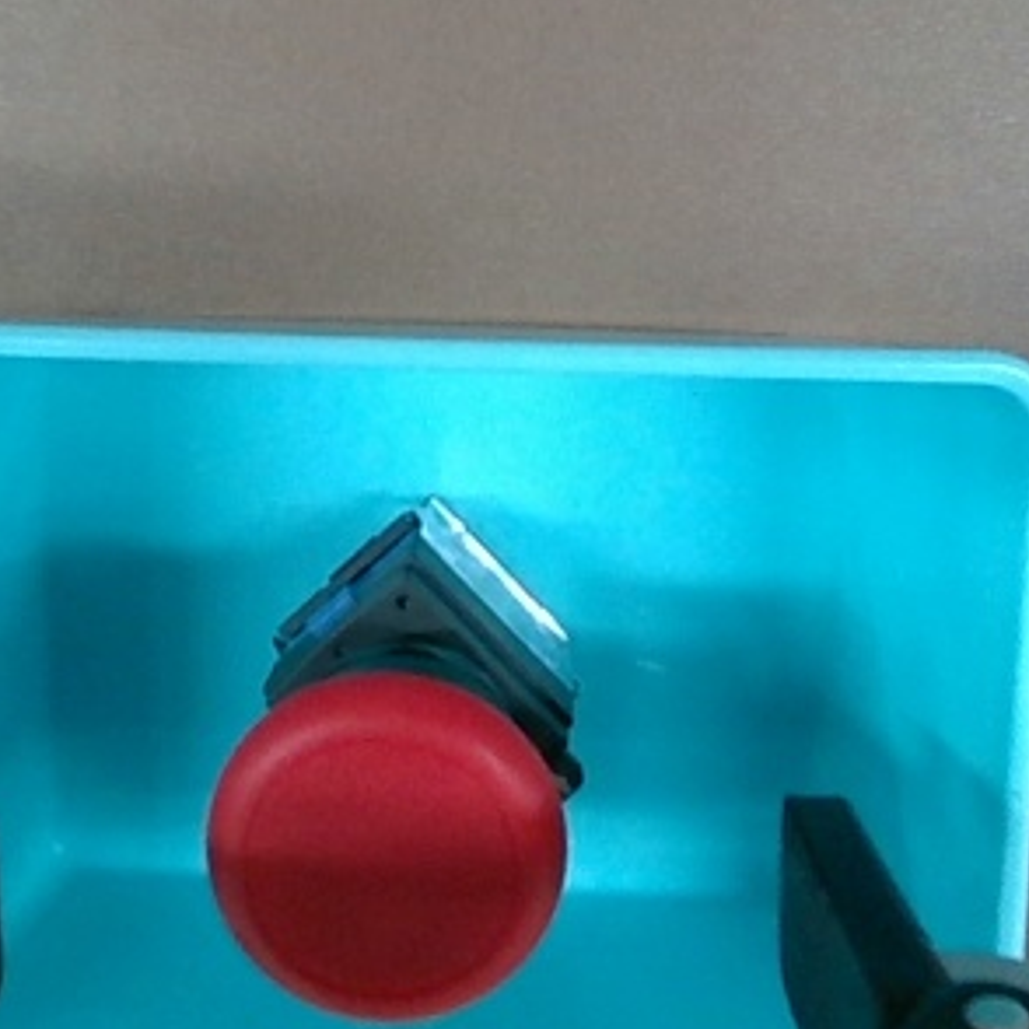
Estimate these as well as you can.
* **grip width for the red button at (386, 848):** 4 centimeters
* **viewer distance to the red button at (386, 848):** 14 centimeters
